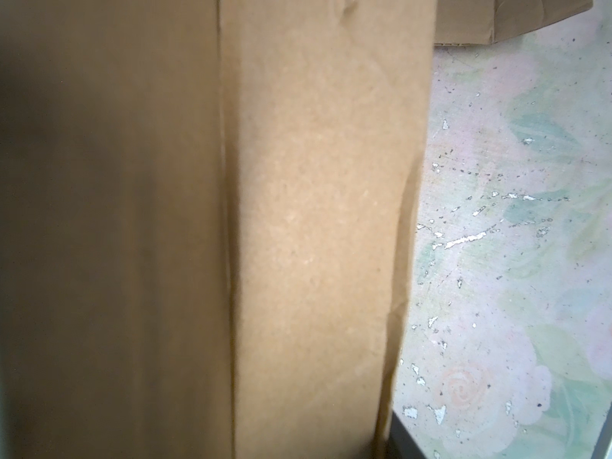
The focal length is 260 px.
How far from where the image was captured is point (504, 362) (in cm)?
20.7

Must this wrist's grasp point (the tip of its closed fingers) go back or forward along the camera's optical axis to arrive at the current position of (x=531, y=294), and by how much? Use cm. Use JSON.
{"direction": "forward", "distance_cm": 11.7}

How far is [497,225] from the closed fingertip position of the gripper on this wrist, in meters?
0.21

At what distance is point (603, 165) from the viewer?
0.20 meters

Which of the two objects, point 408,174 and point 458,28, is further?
point 458,28

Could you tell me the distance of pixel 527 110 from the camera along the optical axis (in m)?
0.21

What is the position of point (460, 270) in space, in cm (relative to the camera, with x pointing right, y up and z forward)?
(12.9, -3.3, 21.2)

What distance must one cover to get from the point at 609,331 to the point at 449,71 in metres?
0.23

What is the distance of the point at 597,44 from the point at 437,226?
166mm

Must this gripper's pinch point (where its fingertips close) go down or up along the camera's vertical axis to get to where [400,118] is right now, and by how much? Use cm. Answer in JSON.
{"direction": "up", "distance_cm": 8.3}

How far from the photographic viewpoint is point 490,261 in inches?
8.27

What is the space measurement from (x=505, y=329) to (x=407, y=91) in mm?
230

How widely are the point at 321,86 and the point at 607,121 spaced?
270 mm

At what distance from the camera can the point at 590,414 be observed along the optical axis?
0.654ft

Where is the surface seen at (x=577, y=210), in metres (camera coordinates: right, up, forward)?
(0.213, 0.013, 0.204)

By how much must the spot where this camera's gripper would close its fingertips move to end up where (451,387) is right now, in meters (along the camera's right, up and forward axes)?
(0.127, -0.069, 0.122)

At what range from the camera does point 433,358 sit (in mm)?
214

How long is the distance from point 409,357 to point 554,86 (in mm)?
230

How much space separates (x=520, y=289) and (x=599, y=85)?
153 mm

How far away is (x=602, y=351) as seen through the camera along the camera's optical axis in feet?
0.66

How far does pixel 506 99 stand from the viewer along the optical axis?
211mm

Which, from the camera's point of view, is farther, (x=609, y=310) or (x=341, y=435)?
(x=609, y=310)

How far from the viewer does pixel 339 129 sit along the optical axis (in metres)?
0.06

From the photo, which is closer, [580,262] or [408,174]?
[408,174]

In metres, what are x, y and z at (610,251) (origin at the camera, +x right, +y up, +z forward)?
(0.237, -0.016, 0.201)
